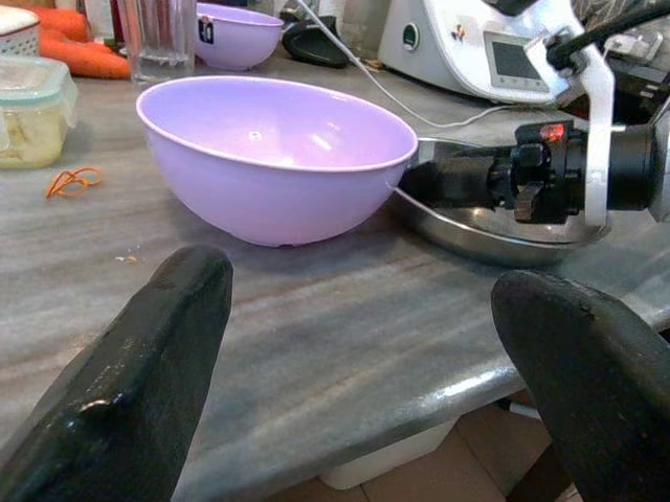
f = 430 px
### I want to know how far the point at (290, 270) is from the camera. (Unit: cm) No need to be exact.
22 centimeters

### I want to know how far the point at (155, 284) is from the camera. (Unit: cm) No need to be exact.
8 centimeters

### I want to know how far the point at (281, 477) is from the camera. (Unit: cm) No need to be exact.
13 centimeters

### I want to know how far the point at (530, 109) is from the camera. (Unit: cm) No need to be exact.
68 centimeters

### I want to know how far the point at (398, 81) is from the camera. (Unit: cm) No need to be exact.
69 centimeters

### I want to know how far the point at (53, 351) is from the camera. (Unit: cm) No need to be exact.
15 centimeters

